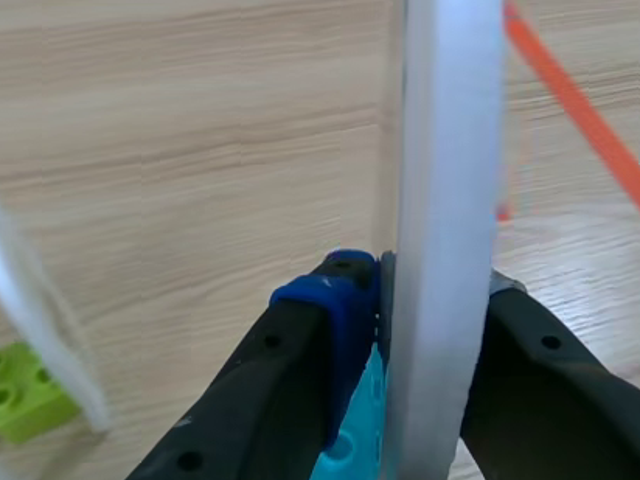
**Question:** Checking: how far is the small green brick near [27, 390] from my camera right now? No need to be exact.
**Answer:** 22 centimeters.

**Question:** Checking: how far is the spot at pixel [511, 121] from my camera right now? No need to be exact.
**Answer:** 36 centimeters.

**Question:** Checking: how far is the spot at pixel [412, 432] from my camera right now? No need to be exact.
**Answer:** 9 centimeters.

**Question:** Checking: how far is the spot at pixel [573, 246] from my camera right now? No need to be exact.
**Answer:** 30 centimeters.

